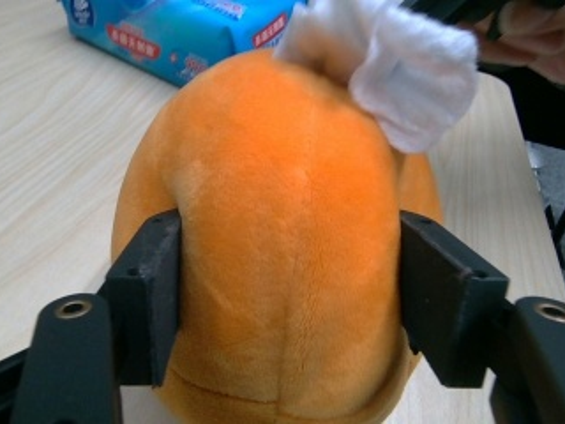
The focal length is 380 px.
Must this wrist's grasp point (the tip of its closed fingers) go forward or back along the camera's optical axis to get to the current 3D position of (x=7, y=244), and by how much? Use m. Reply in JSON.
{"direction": "forward", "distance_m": 0.066}

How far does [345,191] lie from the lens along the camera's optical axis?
0.080 metres

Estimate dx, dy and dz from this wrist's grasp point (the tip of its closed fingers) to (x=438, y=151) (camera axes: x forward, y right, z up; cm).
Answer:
(18.7, 11.7, 5.4)

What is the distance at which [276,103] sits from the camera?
8.5 centimetres

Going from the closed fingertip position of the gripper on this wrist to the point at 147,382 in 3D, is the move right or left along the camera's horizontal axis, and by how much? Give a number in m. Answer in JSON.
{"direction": "left", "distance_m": 0.026}

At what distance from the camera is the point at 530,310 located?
2.66 inches

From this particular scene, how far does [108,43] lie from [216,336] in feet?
1.058

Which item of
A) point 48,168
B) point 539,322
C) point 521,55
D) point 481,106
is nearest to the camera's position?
point 539,322

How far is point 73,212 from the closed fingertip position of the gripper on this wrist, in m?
0.145

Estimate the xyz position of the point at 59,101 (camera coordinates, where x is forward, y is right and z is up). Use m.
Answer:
(0.271, -0.166, 0.082)

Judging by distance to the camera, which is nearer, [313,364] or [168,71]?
[313,364]

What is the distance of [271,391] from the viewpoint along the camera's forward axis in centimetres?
7.8

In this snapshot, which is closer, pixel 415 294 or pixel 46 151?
pixel 415 294

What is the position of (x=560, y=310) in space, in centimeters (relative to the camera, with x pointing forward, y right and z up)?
(6.8, 4.7, -1.7)

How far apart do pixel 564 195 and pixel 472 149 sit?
1.388 metres

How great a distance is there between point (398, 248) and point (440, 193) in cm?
19.2

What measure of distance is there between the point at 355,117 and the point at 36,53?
0.343m

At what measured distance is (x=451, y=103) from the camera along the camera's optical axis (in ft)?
0.332

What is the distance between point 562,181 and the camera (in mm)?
1479

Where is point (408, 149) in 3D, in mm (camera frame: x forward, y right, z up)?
(94, 30, 15)

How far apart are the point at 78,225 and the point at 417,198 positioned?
0.170 m

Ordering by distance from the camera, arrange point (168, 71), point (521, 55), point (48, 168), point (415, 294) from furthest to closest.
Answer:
point (168, 71)
point (48, 168)
point (521, 55)
point (415, 294)

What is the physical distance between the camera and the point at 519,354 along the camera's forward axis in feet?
0.208

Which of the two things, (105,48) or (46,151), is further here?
(105,48)

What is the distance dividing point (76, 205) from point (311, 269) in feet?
0.578

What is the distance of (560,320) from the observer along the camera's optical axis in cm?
6.6

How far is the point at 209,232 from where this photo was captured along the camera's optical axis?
0.079 m
